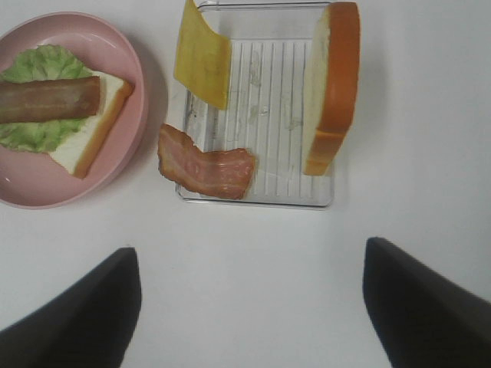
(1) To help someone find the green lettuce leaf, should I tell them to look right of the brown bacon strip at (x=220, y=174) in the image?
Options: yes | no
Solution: no
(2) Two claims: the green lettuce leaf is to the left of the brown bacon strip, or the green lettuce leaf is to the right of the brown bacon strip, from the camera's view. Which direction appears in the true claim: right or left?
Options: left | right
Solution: left
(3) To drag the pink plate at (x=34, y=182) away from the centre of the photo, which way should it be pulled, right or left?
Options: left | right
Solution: left
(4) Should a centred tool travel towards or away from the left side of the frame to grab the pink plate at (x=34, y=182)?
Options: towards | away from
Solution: towards
